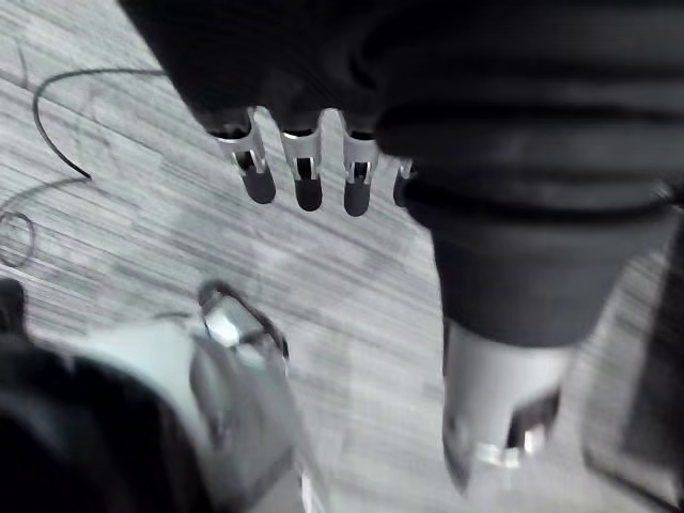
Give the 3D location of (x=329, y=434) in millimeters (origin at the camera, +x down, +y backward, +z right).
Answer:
(317, -611, -38)

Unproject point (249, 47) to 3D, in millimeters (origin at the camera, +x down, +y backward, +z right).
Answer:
(-46, -68, -21)

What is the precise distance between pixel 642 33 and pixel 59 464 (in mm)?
174

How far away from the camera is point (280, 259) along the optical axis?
57.4 centimetres

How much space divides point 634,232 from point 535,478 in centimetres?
95.0

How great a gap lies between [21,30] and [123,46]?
0.139 metres

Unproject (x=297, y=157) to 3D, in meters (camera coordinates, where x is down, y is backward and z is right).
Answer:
(-0.051, -0.152, -0.025)

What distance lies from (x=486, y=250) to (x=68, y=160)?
63.4cm

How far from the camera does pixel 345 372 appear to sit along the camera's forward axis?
616mm

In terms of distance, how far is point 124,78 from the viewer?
500 millimetres

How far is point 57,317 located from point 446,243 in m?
0.624

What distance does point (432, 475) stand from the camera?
680 millimetres

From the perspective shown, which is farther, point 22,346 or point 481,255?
point 22,346

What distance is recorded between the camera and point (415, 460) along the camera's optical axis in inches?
26.27

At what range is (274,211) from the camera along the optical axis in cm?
57.0

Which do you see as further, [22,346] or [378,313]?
[378,313]

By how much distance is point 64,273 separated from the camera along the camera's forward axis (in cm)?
48.6

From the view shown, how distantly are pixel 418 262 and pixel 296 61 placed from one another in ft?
1.984

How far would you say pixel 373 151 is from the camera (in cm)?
16.0

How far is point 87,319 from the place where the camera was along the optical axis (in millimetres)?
495

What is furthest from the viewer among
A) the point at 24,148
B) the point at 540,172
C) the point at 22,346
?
the point at 24,148

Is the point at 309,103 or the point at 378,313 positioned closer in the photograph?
the point at 309,103

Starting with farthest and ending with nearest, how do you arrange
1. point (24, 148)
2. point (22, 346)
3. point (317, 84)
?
point (24, 148) > point (22, 346) > point (317, 84)
